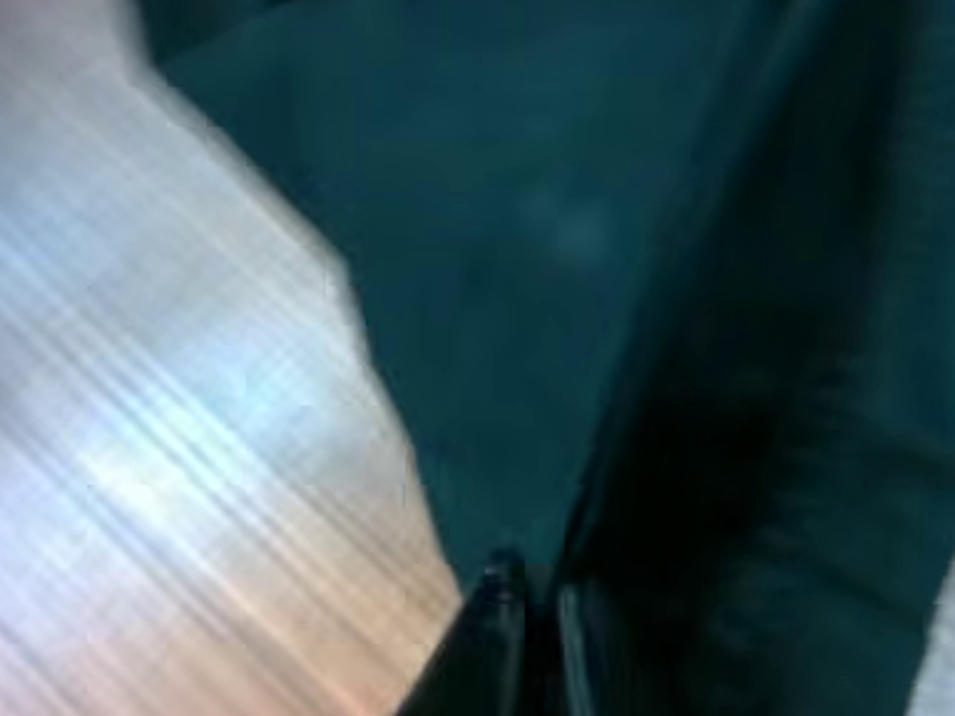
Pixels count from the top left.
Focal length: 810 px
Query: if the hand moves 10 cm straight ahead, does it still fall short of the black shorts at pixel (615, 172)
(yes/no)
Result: No.
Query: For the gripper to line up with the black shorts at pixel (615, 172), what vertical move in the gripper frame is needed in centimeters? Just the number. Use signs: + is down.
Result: -3
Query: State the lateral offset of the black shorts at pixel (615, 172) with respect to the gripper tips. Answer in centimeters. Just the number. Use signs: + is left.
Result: -1
